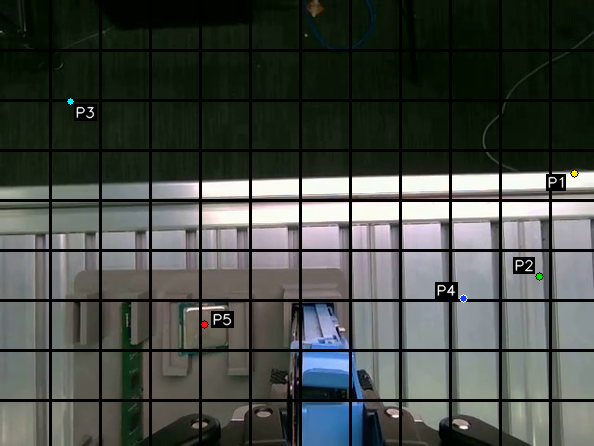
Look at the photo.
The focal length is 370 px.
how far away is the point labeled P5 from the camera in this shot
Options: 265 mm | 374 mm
265 mm
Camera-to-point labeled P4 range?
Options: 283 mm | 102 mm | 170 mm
283 mm
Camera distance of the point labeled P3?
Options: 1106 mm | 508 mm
1106 mm
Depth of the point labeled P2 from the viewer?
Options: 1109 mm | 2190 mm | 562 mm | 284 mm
284 mm
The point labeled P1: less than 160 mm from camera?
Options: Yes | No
No
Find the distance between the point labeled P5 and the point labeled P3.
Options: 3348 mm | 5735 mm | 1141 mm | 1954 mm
1141 mm
